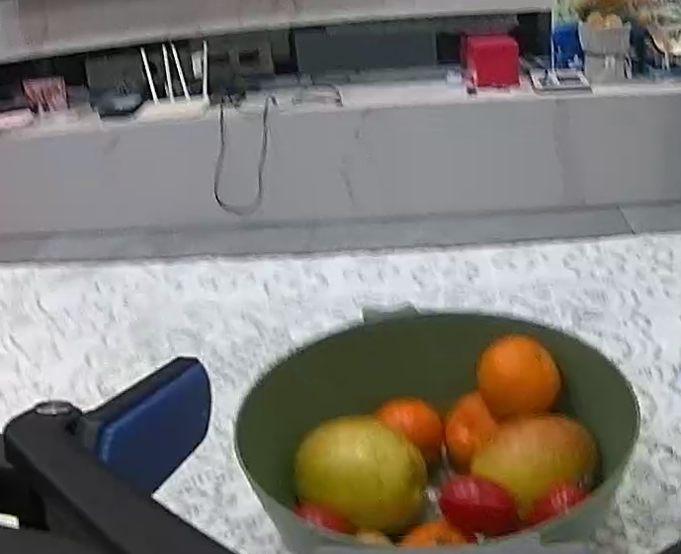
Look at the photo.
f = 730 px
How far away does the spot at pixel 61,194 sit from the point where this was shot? About 2.04 meters.
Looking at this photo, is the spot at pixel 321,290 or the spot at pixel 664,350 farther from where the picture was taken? The spot at pixel 321,290.
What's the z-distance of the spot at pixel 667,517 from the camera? About 0.37 meters.
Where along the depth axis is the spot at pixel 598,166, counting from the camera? About 1.83 meters.
